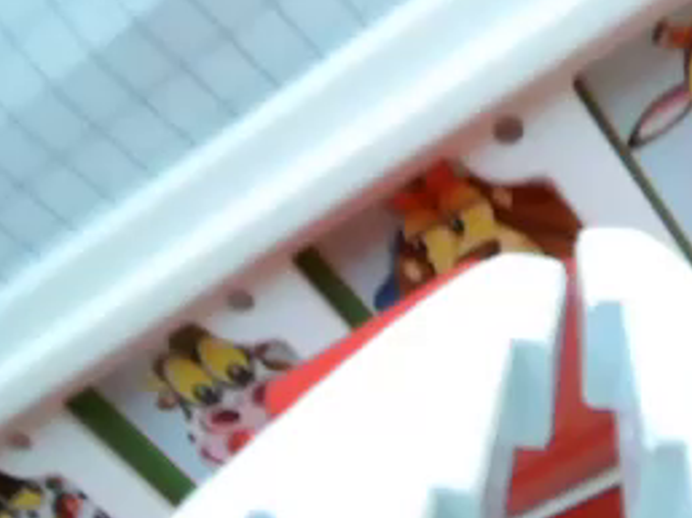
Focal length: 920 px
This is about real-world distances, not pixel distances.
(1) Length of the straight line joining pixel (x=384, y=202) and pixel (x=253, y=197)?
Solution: 1.4 cm
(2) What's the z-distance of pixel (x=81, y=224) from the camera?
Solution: 9.1 cm
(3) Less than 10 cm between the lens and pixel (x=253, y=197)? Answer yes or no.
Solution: yes
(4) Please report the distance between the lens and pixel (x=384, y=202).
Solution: 9.0 cm
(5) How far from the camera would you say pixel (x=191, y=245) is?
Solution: 8.6 cm
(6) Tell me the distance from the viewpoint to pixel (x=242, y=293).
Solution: 9.3 cm
